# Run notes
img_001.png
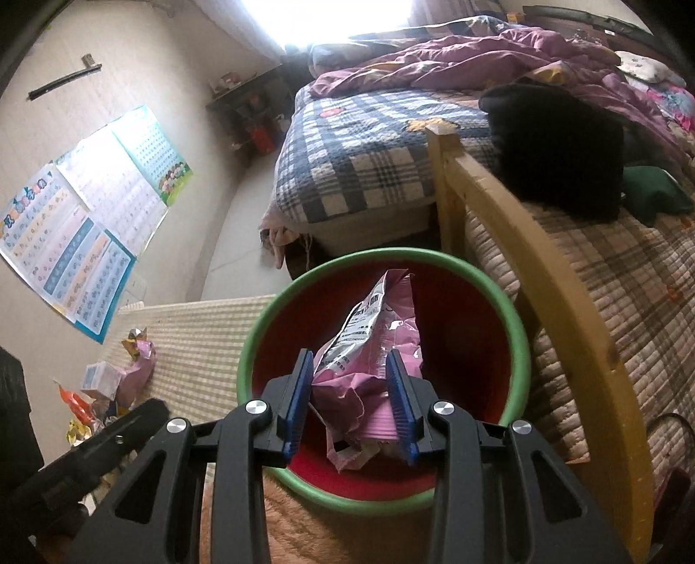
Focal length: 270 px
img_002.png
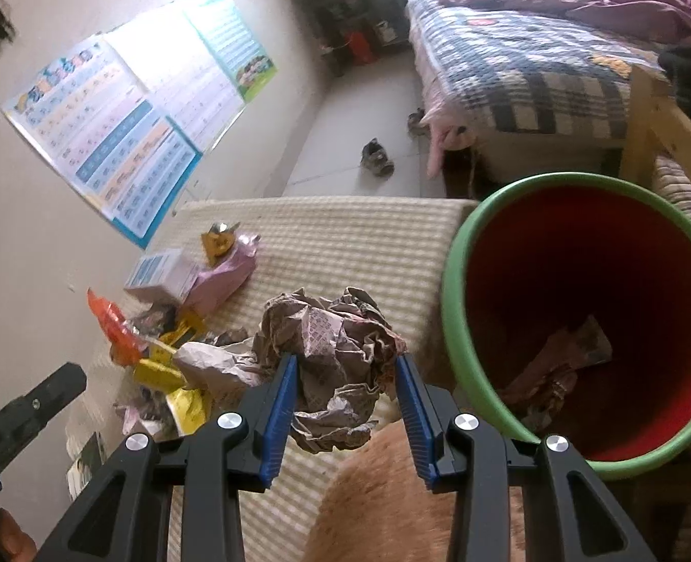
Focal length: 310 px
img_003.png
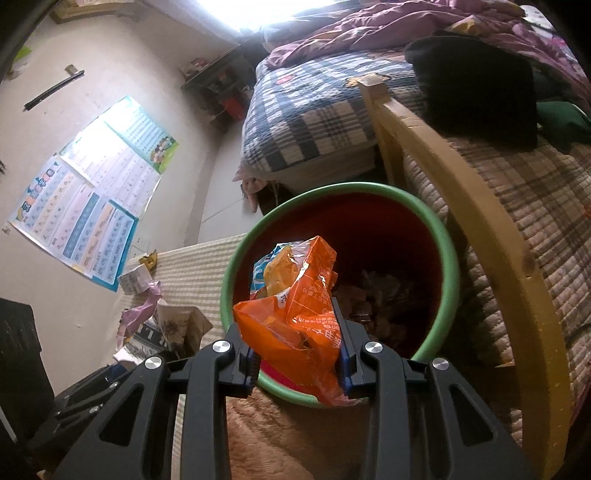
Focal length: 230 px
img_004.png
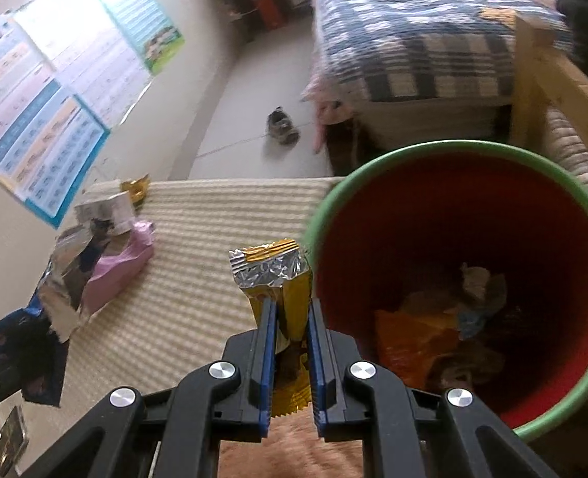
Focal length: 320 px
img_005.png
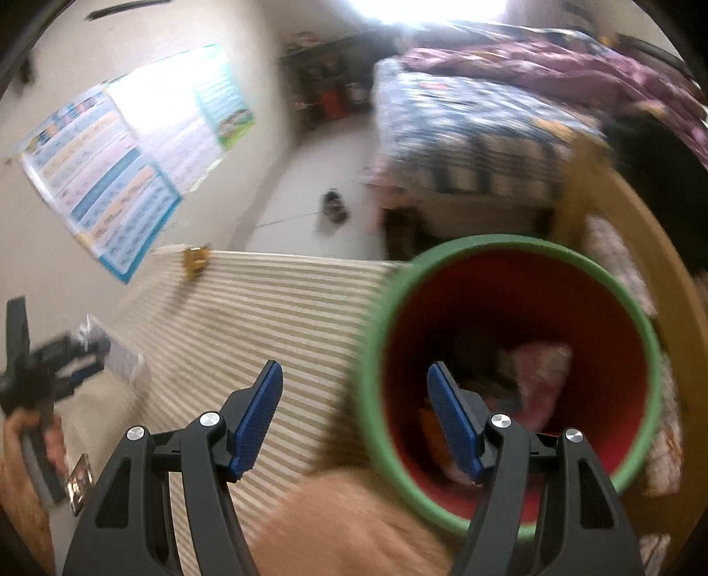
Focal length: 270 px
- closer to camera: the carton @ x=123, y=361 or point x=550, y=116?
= carton @ x=123, y=361
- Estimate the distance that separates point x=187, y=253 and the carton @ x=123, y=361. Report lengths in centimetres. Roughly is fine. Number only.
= 19
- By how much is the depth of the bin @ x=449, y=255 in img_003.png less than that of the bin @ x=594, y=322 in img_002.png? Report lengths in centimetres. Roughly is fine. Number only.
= 16
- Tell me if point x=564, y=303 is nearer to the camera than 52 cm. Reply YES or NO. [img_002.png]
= YES.
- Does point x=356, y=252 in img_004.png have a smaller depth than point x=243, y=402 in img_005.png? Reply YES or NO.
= NO.
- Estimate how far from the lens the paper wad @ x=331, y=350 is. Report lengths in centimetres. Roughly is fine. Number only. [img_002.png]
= 12
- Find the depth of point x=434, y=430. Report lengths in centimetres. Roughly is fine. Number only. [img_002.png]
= 7
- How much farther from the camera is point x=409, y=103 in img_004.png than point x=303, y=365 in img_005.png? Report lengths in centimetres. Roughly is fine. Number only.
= 11
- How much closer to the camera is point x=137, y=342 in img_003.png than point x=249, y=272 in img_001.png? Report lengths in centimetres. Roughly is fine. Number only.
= 101
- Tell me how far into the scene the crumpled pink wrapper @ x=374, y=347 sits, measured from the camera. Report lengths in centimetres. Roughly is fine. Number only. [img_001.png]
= 14
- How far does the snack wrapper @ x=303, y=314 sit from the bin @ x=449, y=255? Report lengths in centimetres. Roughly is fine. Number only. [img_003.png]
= 14
